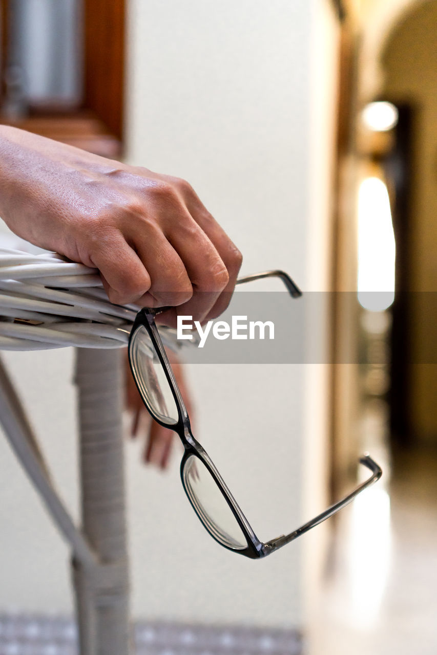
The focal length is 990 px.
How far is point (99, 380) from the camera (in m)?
0.60
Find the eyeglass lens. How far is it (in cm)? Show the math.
Position in the image: (152, 378)
Edges: (137, 329), (169, 423)
Apparent size = sqrt((169 - 137)^2 + (423 - 329)^2) = 99 px
True size ≈ 4.8 cm
Depth = focal length * true size / apparent size = 990 * 4.8 / 99 = 48.0 cm
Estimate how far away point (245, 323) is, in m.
0.57
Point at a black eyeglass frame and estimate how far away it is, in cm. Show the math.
Position in the image: (203, 455)
Edges: (145, 308), (289, 542)
Apparent size = sqrt((289 - 145)^2 + (542 - 308)^2) = 275 px
True size ≈ 12.4 cm
Depth = focal length * true size / apparent size = 990 * 12.4 / 275 = 44.6 cm
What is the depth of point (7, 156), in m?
0.49
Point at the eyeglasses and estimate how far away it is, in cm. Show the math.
Position in the image: (195, 455)
Edges: (137, 315), (272, 551)
Apparent size = sqrt((272 - 137)^2 + (551 - 315)^2) = 272 px
True size ≈ 12.3 cm
Depth = focal length * true size / apparent size = 990 * 12.3 / 272 = 44.8 cm
